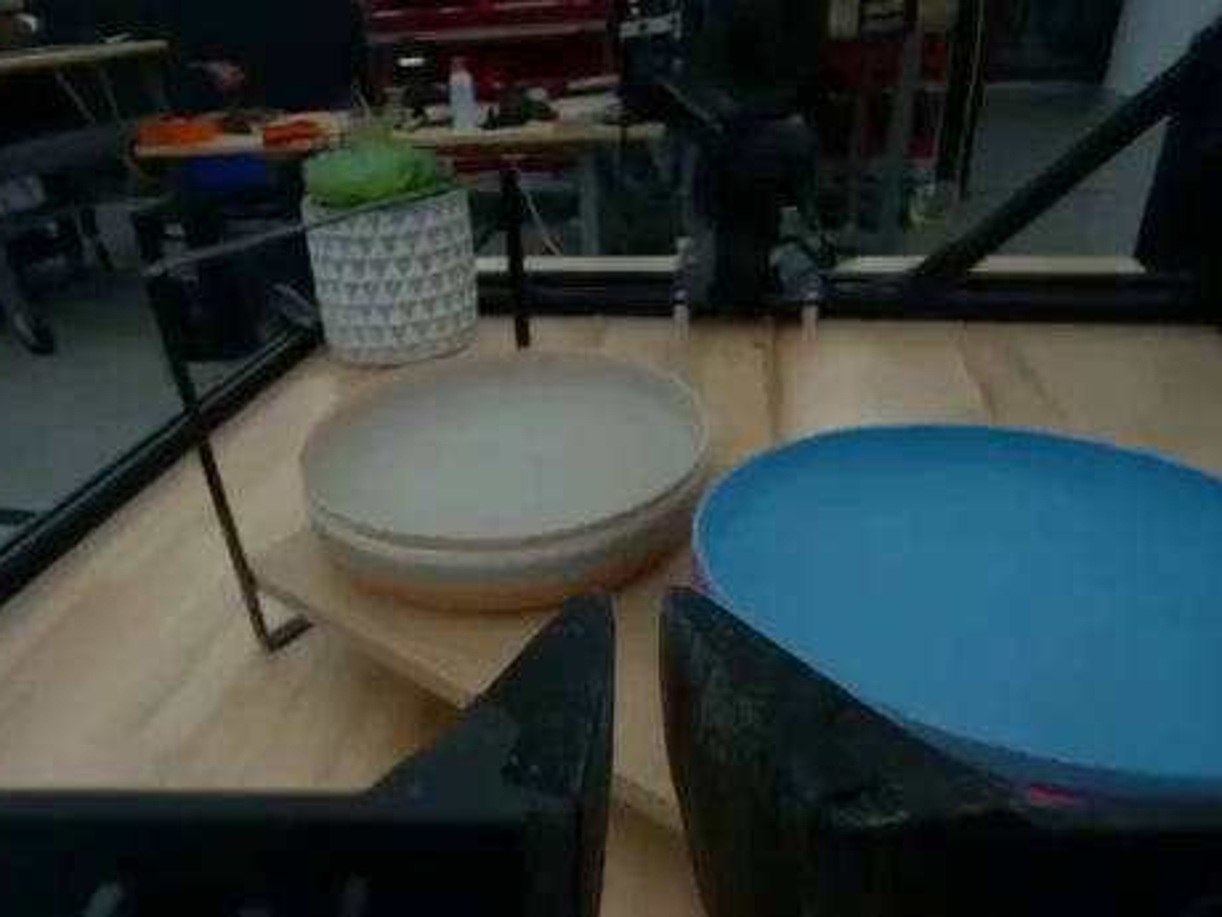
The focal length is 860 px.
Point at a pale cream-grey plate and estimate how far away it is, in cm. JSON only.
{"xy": [503, 455], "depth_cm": 44.0}
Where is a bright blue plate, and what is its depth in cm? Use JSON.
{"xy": [1042, 599], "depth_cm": 29.8}
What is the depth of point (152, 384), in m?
3.253
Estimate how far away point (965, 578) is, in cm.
30.9
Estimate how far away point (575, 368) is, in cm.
47.8
